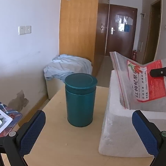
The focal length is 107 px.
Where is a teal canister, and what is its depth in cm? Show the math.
Position in the image: (80, 99)
Edges: (65, 100), (94, 100)
Size in pixels = 94 - 65 = 29 px
Real size ~ 7.7 cm
Depth = focal length * real size / size in pixels = 107 * 7.7 / 29 = 28.4 cm
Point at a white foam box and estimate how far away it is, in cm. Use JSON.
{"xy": [124, 133], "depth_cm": 16.6}
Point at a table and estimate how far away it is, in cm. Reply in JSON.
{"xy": [61, 164], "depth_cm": 19.2}
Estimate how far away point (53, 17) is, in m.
1.273
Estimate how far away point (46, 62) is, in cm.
139.3
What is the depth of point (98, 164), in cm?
20.0
